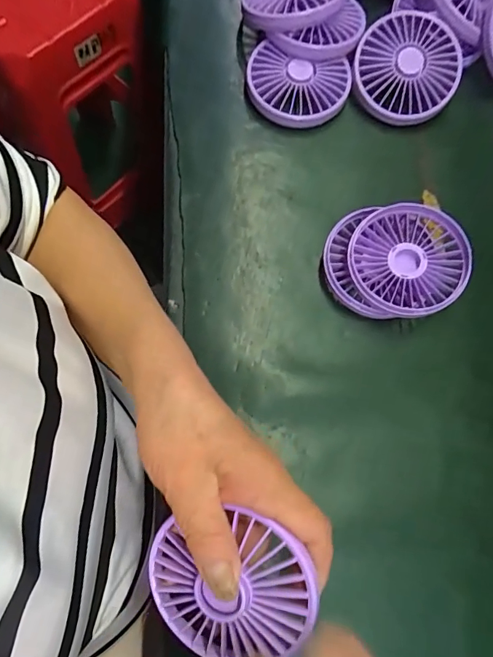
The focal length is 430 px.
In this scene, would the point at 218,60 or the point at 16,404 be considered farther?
the point at 218,60

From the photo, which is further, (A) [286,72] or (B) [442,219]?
(A) [286,72]

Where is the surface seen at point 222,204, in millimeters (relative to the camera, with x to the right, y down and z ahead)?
(-22, -95, 385)

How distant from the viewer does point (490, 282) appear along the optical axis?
0.373 meters

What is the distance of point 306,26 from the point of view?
0.425 meters

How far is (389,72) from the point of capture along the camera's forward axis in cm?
42.9

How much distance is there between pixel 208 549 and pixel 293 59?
40.4cm

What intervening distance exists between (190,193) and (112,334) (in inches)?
6.95

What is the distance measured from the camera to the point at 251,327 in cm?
34.4

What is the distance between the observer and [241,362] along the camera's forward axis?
33.3 cm

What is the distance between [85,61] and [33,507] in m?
0.794

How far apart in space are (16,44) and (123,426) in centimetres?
68.3

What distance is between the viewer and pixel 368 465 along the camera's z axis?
318mm

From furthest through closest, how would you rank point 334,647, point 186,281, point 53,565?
point 186,281 → point 53,565 → point 334,647

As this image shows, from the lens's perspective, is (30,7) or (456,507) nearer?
(456,507)

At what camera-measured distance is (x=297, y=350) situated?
1.105ft

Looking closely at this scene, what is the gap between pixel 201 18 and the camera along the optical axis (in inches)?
18.02

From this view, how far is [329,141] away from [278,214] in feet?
0.279

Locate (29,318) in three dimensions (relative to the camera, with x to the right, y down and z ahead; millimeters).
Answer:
(-114, -3, 224)

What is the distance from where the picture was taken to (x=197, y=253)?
1.205 feet

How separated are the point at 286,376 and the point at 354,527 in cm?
12.4

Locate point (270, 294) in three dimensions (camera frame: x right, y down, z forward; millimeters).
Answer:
(17, -22, 357)

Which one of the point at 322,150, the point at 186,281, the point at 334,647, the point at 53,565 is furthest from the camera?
the point at 322,150
